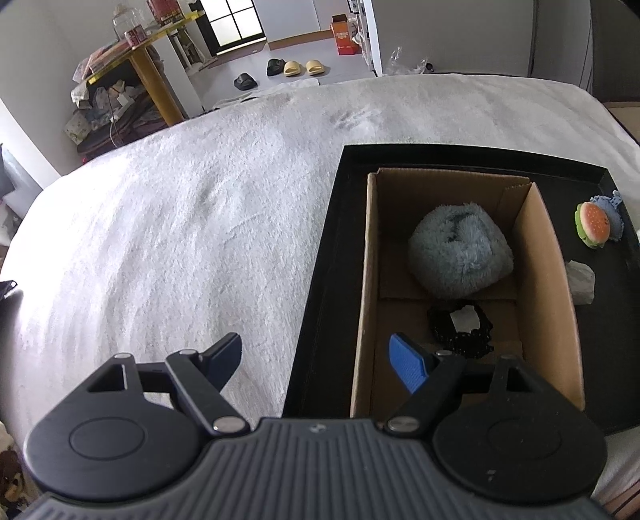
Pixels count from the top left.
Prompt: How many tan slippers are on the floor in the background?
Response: There are two tan slippers on the floor.

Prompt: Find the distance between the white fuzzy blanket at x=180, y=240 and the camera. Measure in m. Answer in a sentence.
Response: The camera is 0.393 m from the white fuzzy blanket at x=180, y=240.

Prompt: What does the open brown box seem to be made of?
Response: Brown corrugated cardboard

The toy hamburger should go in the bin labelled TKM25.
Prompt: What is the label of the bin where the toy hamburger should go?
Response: The toy hamburger should go in the bin labelled TKM25.

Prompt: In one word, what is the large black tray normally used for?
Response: Carrying

